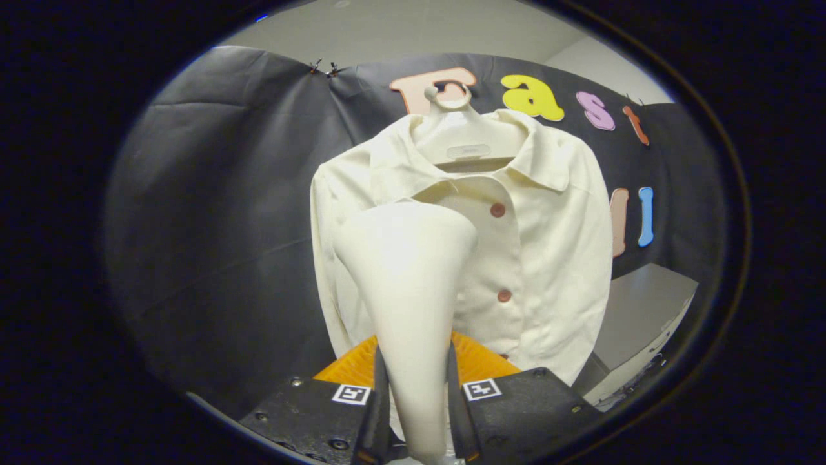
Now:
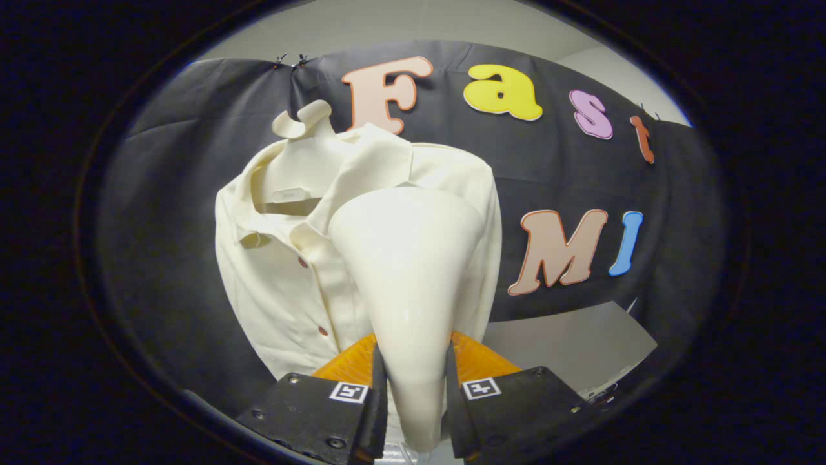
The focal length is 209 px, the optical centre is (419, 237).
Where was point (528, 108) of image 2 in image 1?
[553, 110]
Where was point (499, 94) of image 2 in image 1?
[530, 100]
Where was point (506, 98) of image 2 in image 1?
[535, 103]
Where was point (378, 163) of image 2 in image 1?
[539, 134]
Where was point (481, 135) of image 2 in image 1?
hidden
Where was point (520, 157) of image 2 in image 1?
hidden
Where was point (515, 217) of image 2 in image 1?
hidden
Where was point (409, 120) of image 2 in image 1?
hidden
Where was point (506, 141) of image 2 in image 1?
hidden
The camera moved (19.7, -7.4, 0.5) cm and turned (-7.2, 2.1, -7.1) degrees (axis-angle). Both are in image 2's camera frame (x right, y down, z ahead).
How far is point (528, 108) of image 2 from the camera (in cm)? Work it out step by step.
Same point in image 1: (553, 110)
Lens distortion: too large to triangulate
Depth by eye: about 41.4 cm
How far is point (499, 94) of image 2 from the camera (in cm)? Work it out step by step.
Same point in image 1: (530, 100)
Lens distortion: too large to triangulate
Depth by eye: about 41.4 cm
